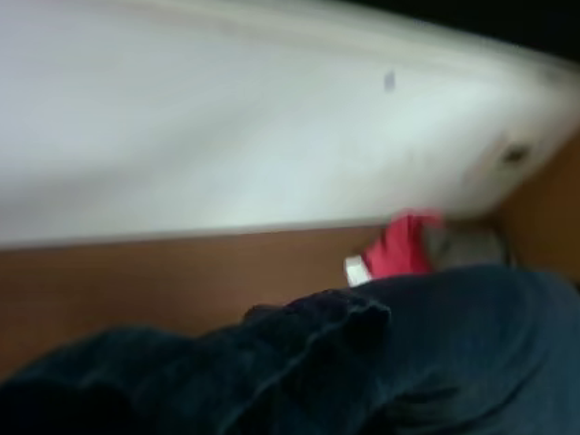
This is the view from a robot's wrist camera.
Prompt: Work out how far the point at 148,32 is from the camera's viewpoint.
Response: 43.2 cm

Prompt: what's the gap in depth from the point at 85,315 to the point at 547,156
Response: 34.6 cm

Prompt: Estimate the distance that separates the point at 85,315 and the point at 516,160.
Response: 84.1 cm

